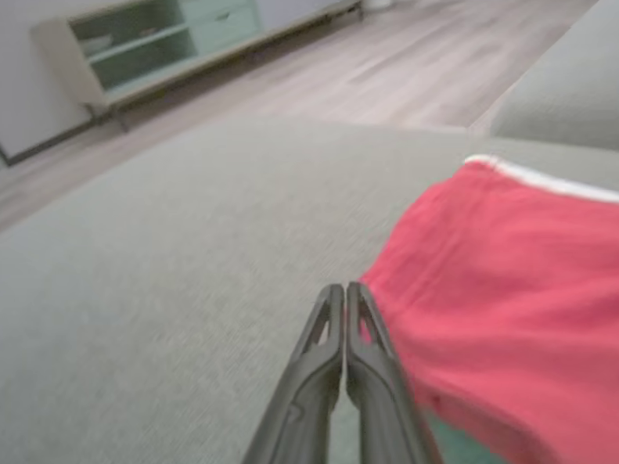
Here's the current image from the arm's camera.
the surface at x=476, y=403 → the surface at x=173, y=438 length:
0.147 meters
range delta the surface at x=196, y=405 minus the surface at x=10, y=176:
-1.687 meters
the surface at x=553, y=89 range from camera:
0.495 meters
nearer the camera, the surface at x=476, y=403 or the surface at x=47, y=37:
The surface at x=476, y=403
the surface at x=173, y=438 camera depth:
0.184 meters
